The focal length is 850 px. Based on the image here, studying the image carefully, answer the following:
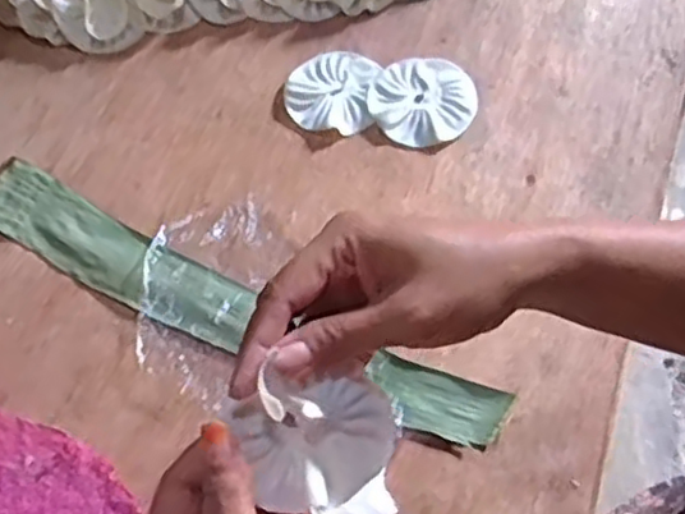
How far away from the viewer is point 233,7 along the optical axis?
0.702m

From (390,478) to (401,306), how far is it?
218mm

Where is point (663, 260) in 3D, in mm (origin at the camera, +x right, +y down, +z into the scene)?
(147, 1, 383)

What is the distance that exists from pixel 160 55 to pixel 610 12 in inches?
14.40

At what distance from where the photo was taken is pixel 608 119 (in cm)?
63.9

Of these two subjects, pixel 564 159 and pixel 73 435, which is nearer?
pixel 73 435

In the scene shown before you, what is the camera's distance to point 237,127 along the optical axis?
0.659 metres

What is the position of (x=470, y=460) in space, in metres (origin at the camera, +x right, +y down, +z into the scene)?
(0.081, 0.129, 0.533)

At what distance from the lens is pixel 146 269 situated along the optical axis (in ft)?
1.987

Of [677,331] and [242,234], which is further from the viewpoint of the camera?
[242,234]

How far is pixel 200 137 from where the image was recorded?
0.658 m

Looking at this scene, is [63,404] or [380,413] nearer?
[380,413]

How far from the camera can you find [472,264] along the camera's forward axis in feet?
1.151

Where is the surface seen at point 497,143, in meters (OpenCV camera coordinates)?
(0.118, -0.086, 0.639)

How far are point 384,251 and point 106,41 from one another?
17.42 inches

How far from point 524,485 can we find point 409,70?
1.076ft

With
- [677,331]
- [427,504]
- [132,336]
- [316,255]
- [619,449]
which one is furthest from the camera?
[619,449]

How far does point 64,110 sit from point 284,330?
413 millimetres

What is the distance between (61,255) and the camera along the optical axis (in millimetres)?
621

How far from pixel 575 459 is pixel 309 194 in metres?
0.263

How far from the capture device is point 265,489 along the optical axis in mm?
351

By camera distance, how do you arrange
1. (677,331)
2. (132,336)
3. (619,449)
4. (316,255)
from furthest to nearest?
(619,449)
(132,336)
(677,331)
(316,255)

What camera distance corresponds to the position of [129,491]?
1.754ft
